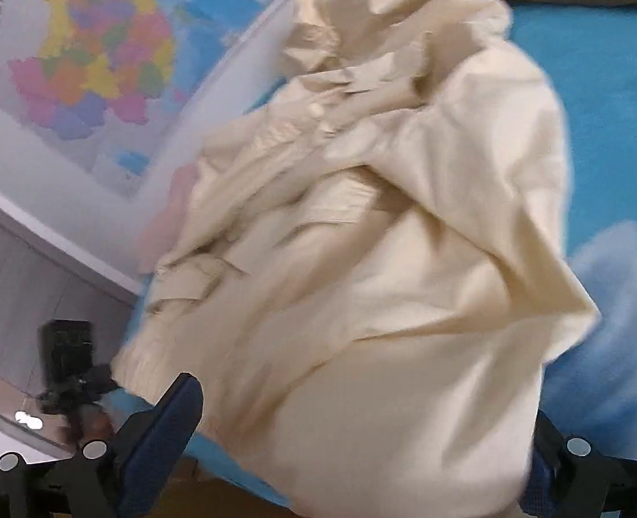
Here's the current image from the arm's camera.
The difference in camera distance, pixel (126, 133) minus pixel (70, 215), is -428 mm.
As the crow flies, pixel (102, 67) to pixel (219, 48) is 298 mm.
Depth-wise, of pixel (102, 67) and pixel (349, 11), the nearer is pixel (349, 11).
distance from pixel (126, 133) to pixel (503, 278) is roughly 884 mm
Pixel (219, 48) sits 518 mm from the camera.
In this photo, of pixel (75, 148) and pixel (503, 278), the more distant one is pixel (75, 148).
